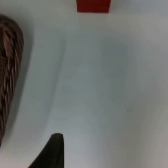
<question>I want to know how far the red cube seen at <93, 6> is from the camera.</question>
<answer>0.30 metres</answer>
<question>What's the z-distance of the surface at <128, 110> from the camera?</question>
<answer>0.31 metres</answer>
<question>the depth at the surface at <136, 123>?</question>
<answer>0.30 metres</answer>
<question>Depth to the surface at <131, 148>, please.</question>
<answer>0.30 metres</answer>
